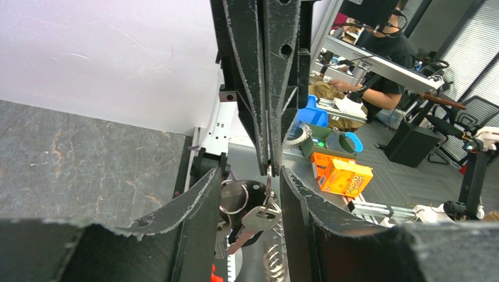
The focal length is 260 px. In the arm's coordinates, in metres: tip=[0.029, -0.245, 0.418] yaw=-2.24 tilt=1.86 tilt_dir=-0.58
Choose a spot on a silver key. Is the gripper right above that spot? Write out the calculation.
Silver key: at (259, 220)
Spot straight below the gripper: (235, 213)
Offset right in the image ≈ 0.015 m
Offset up in the image ≈ -0.003 m
Image right, in the arm's axes = (cos(yaw), sin(yaw)) = (cos(-2.24), sin(-2.24)) = (-0.620, -0.784)
Image up, in the arm's axes = (-sin(yaw), cos(yaw)) = (0.784, -0.620)
Move = offset right · image right + offset up · image up = 0.015 · (-0.620, -0.784) + (-0.003) · (0.784, -0.620) = (-0.012, -0.010) m
New position = tip + move = (0.029, -0.245) + (-0.012, -0.010) = (0.017, -0.255) m
Length of the move = √((-0.012)² + (-0.010)²) = 0.016 m
Lined up (within 0.02 m)? 0.016 < 0.02, so yes
